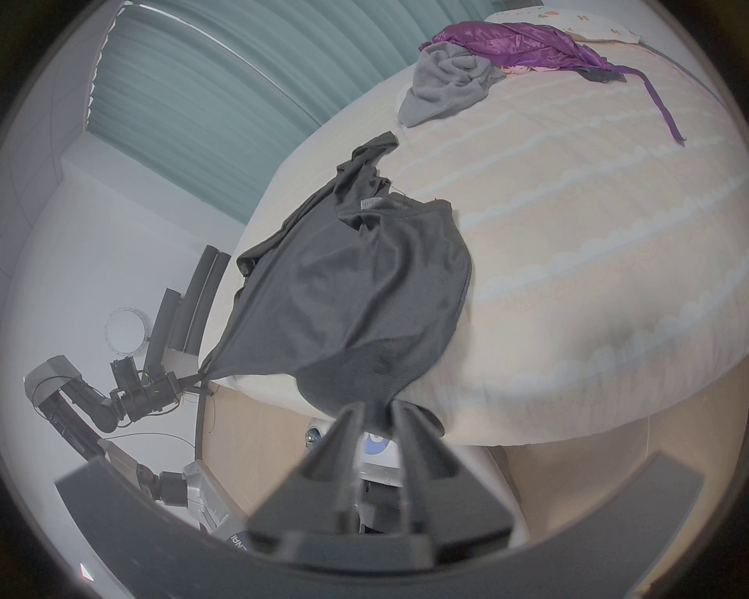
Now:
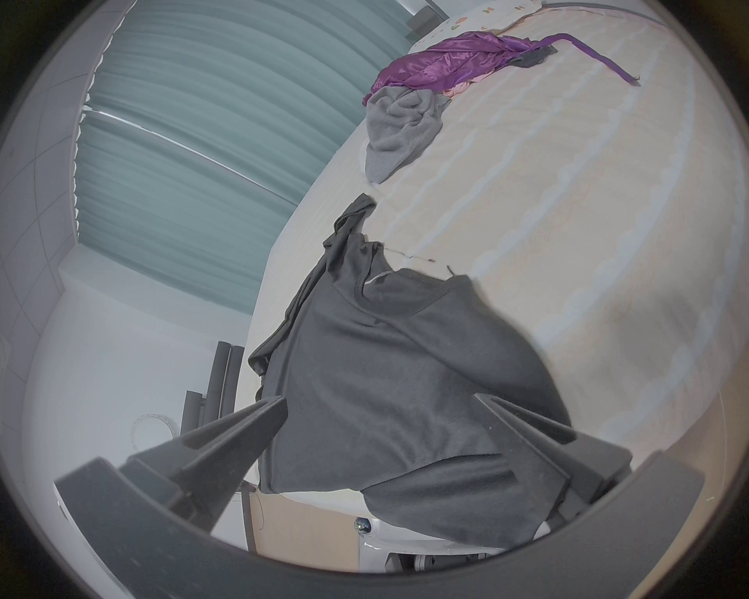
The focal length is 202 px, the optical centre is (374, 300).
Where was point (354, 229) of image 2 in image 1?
[370, 161]
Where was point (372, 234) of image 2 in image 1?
[384, 170]
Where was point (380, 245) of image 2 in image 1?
[388, 182]
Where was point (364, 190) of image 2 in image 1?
[392, 128]
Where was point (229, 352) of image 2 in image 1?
[215, 257]
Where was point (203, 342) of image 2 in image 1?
[193, 243]
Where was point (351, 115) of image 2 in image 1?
[406, 53]
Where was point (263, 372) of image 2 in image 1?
[248, 274]
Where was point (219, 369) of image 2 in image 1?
[201, 272]
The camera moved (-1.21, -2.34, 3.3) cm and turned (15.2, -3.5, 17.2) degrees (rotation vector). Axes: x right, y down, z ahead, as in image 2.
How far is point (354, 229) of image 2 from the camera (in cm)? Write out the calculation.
In image 1: (370, 161)
Lens distortion: too large to triangulate
Depth by eye ≈ 36.1 cm
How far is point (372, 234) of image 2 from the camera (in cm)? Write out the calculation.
In image 1: (384, 170)
Lens distortion: too large to triangulate
Depth by eye ≈ 31.9 cm
